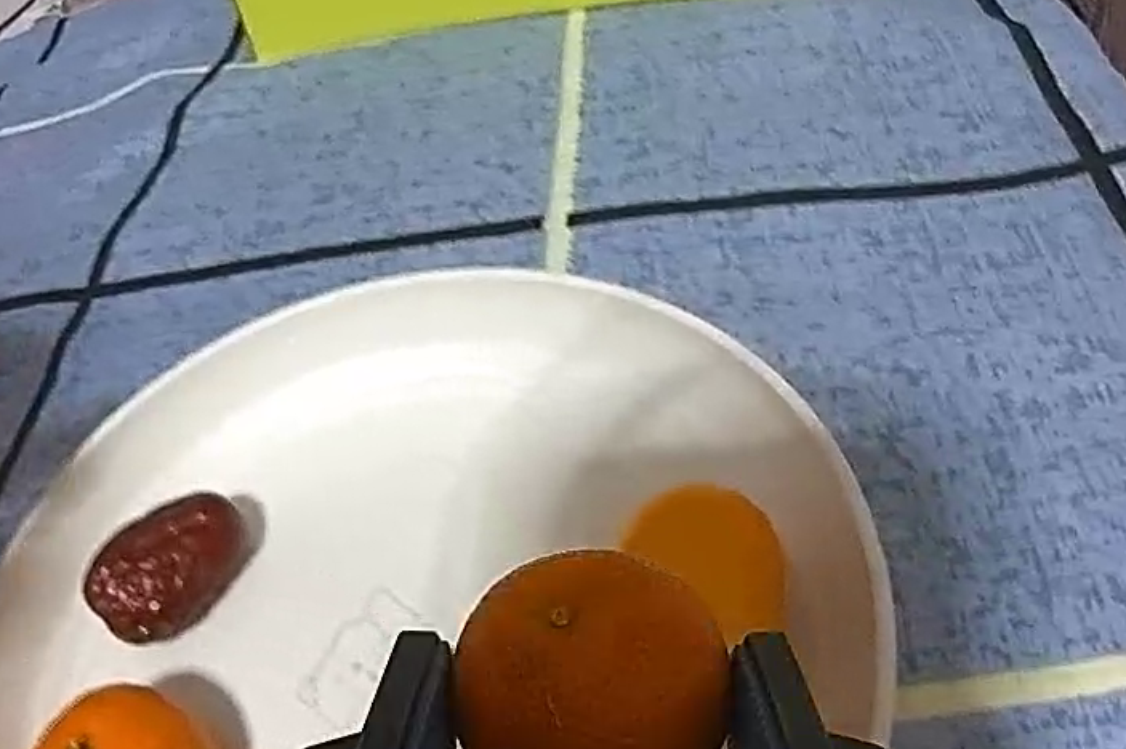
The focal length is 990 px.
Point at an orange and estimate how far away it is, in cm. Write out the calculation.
Pixel: (591, 671)
Endpoints: (454, 690), (727, 690)
Size in the image = 727 - 454 = 273 px
Real size: about 3.2 cm
Depth = focal length * real size / size in the image = 990 * 3.2 / 273 = 11.6 cm
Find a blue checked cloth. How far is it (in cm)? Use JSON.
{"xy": [1019, 317], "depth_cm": 22.7}
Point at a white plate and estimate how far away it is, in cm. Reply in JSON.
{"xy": [406, 440], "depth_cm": 23.3}
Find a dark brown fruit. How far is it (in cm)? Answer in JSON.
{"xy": [165, 570], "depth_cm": 19.8}
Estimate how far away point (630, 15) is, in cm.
37.0
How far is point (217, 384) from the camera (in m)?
0.23
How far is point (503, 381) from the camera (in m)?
0.23
